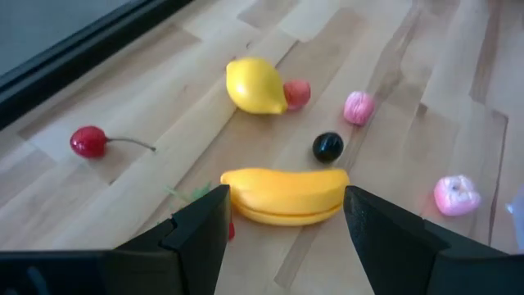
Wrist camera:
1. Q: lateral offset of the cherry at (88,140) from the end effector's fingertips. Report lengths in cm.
13.4 cm to the left
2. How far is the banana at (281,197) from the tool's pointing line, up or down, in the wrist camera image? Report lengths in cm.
3.1 cm down
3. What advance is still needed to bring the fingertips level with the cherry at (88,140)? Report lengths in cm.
about 7.9 cm
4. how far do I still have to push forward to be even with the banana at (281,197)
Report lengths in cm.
about 5.3 cm
